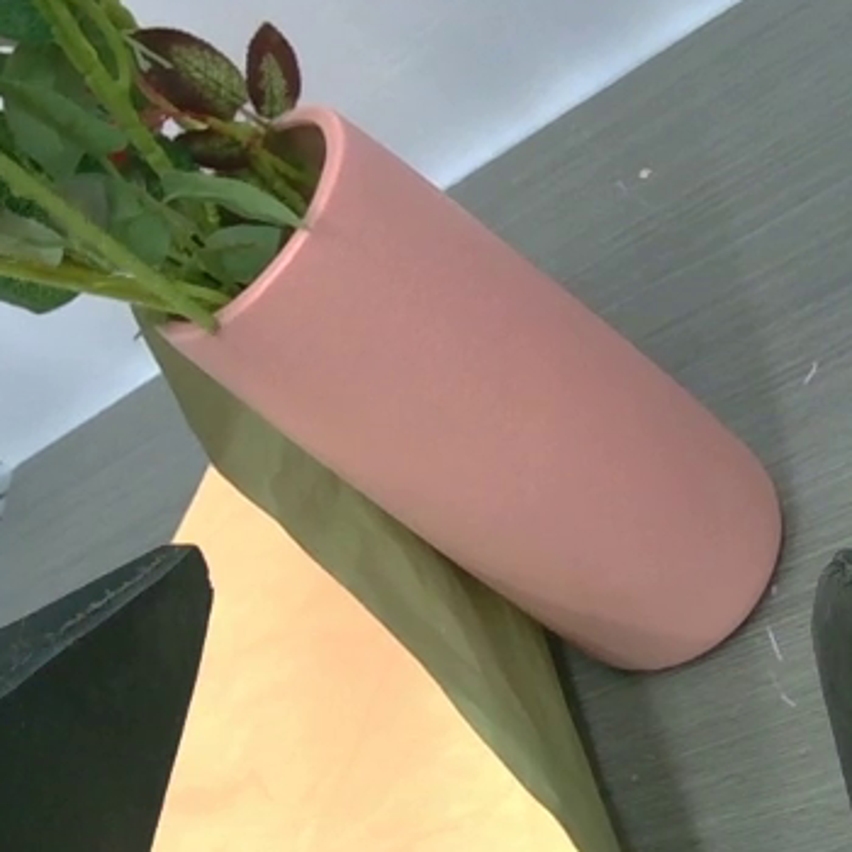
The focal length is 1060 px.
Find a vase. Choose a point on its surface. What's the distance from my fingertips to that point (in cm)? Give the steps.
Where the fingertips would meet: at (501, 575), depth: about 14.9 cm
Vase: at (402, 346), depth: about 32.2 cm
Ahead = object depth - fingertip depth = 32.2 - 14.9 = 17.3 cm
Right of the fingertips: about -3.4 cm
Down from the fingertips: about -4.9 cm
Straight-line distance = sqrt(ahead^2 + right^2 + down^2) = sqrt(17.3^2 + (-3.4)^2 + (-4.9)^2) = 18.3 cm
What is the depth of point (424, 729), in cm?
55.2
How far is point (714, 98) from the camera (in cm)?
65.5
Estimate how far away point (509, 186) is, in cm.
74.5
